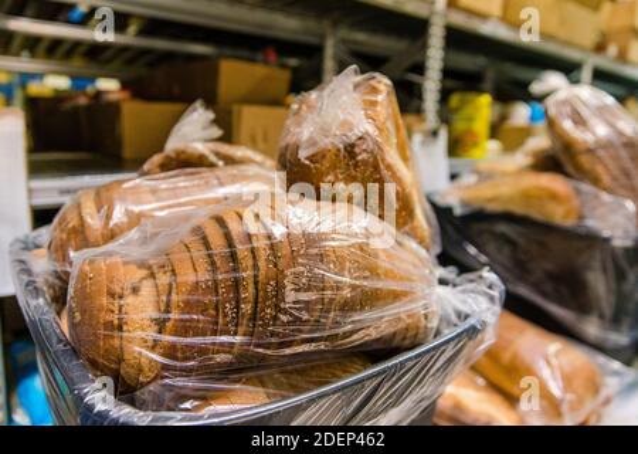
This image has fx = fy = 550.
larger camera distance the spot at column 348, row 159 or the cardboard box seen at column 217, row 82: The cardboard box seen at column 217, row 82.
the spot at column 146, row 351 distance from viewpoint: 0.402 m.
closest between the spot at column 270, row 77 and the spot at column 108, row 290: The spot at column 108, row 290.
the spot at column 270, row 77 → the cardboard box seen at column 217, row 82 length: 0.127 m.
